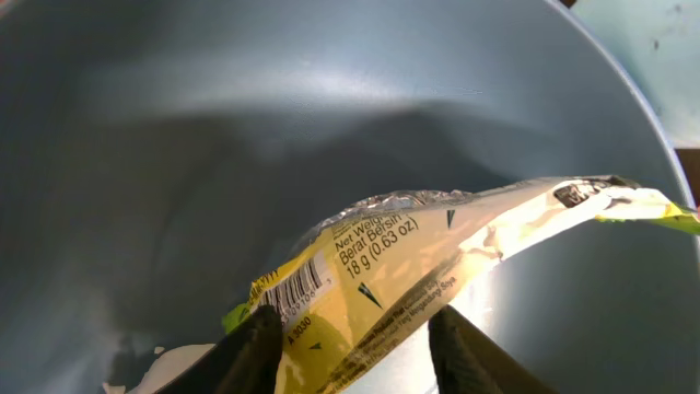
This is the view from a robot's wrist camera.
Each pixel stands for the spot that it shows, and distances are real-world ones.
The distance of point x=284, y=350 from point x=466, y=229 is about 0.05 m.
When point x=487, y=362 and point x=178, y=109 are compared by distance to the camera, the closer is point x=487, y=362.
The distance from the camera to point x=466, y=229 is 0.08 m.
